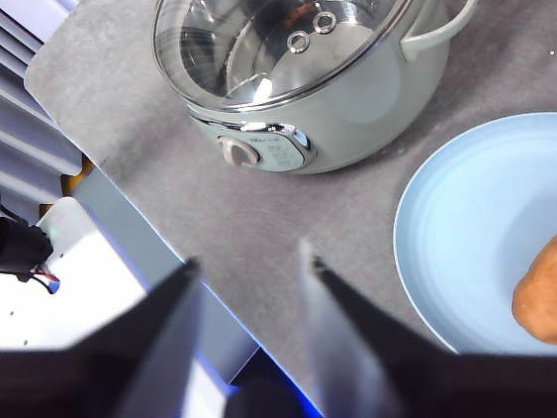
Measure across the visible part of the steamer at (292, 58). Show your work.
Real size ≈ 25.0 cm
Edge pixels: (154, 58), (447, 58)
Size in the image = 447 − 154 = 293 px
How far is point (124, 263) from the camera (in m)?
0.59
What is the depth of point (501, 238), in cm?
33.5
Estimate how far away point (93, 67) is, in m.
0.67
